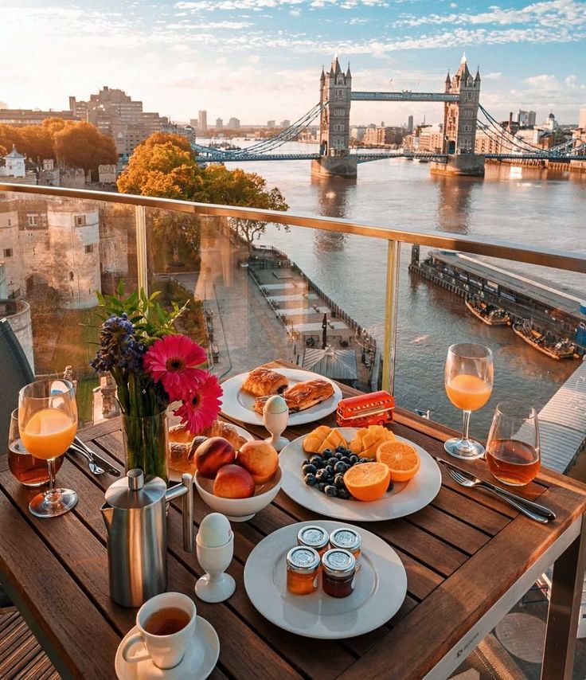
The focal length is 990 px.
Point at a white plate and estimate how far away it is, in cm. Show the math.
Position in the image: (319, 604)
Endpoints: (244, 582), (405, 593)
Size in the image = sqrt((405 - 244)^2 + (593 - 582)^2) = 161 px
Physical size ≈ 19.9 cm
Distance = focal length * physical size / size in the image = 990 * 19.9 / 161 = 122.4 cm
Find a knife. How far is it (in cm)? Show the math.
Position in the image: (502, 491)
Endpoints: (438, 459), (554, 517)
Size in the image = sqrt((554 - 438)^2 + (517 - 459)^2) = 130 px
Physical size ≈ 18.7 cm
Distance = focal length * physical size / size in the image = 990 * 18.7 / 130 = 142.4 cm
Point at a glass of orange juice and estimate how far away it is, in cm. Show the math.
Position in the image: (48, 435)
Endpoints: (45, 380), (52, 515)
Size in the image = sqrt((52 - 45)^2 + (515 - 380)^2) = 135 px
Physical size ≈ 19.1 cm
Distance = focal length * physical size / size in the image = 990 * 19.1 / 135 = 140.1 cm
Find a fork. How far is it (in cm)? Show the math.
Position in the image: (502, 494)
Endpoints: (438, 461), (554, 518)
Size in the image = sqrt((554 - 438)^2 + (518 - 461)^2) = 129 px
Physical size ≈ 18.8 cm
Distance = focal length * physical size / size in the image = 990 * 18.8 / 129 = 144.3 cm
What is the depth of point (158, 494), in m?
1.215
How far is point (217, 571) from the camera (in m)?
1.238
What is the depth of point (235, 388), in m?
1.786
